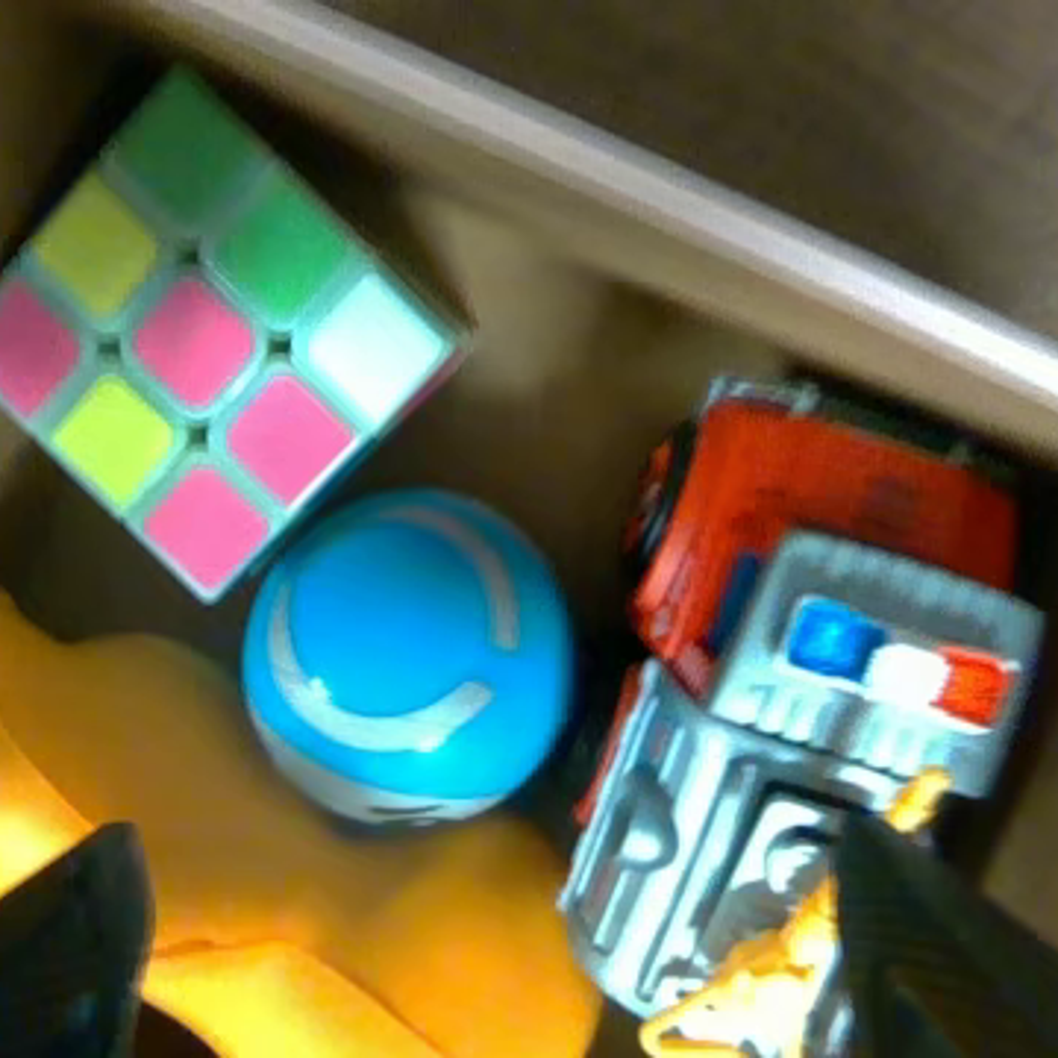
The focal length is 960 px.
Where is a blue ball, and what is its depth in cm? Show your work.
Location: (409, 627)
Opposite edges: (407, 492), (407, 824)
Span in pixels = 824 − 492 = 332 px
Actual span ≈ 5.6 cm
Distance from the camera = focal length × actual span ÷ span in pixels = 960 × 5.6 ÷ 332 = 16.2 cm
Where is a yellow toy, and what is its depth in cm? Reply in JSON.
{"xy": [345, 944], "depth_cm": 15.7}
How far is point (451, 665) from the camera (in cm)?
15.0
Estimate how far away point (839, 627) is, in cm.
12.7
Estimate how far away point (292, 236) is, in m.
0.135
